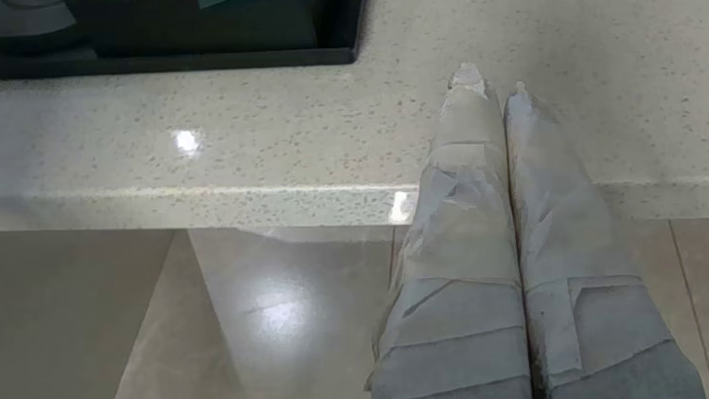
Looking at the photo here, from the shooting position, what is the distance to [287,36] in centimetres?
39.5

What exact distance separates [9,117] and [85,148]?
0.07m

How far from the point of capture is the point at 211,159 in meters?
0.36

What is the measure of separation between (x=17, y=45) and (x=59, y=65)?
1.91 inches

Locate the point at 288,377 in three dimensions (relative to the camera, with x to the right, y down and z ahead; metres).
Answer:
(-0.112, 0.322, 1.170)

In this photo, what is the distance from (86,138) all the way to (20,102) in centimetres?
6.6

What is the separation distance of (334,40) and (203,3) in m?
0.08

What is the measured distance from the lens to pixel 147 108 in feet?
1.29

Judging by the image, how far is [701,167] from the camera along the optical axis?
300mm

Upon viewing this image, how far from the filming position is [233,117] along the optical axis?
37.7 centimetres

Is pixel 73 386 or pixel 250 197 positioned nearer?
pixel 250 197

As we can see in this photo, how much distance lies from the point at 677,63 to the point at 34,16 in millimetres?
432

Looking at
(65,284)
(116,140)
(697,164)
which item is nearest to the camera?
(697,164)

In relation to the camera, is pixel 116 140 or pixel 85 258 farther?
pixel 85 258

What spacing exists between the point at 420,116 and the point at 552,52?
0.10 m

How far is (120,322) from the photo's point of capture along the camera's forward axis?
4.111 feet

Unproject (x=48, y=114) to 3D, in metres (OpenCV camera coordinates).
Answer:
(-0.185, -0.054, 0.403)

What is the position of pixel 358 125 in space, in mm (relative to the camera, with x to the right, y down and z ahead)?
(4, -43, 354)

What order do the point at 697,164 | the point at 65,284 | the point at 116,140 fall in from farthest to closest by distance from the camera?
the point at 65,284 → the point at 116,140 → the point at 697,164

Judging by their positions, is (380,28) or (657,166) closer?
(657,166)

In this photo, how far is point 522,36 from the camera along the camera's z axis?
0.38 m

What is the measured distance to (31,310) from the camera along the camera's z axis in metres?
1.03

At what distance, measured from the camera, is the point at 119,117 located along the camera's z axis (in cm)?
39.2
